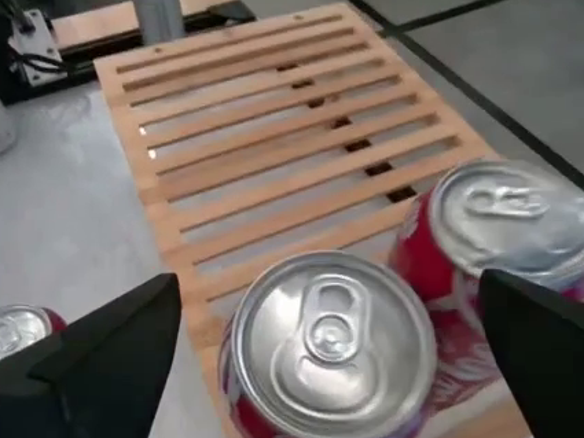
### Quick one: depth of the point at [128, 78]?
0.380m

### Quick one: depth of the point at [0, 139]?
0.541m

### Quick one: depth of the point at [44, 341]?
0.071m

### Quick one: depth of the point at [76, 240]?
0.483m

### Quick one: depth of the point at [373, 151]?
0.335m

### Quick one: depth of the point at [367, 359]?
0.117m

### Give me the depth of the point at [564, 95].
1.975m

